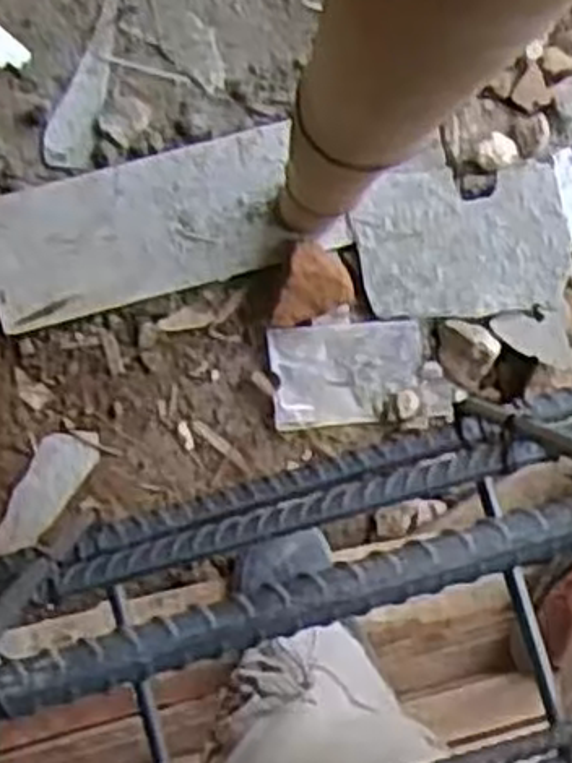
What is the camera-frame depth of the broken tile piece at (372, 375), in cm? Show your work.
Opposite edges: (272, 401), (453, 385)
Real span across the line of sight ≈ 20.9 cm
Apparent span = √((453 − 272)² + (401 − 385)²) = 182 px
Focal length ≈ 1140 px
Depth = focal length × real span ÷ apparent span = 1140 × 20.9 ÷ 182 = 130.9 cm
